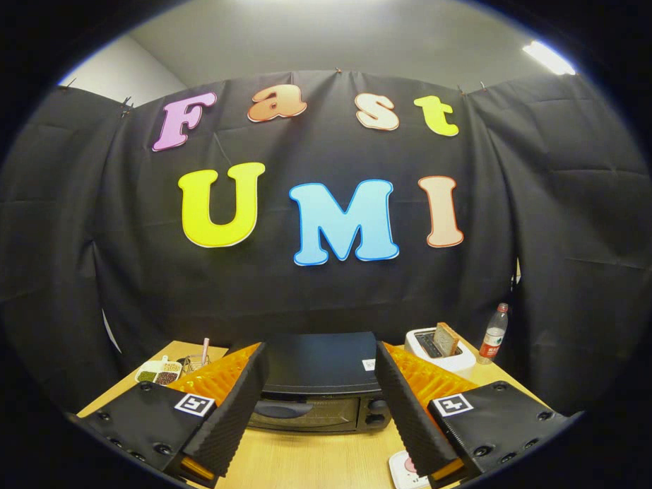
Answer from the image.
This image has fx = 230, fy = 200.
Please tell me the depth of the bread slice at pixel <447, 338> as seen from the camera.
~41.7 centimetres
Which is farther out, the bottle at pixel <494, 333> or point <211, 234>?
Point <211, 234>
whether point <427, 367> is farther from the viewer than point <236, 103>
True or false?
False
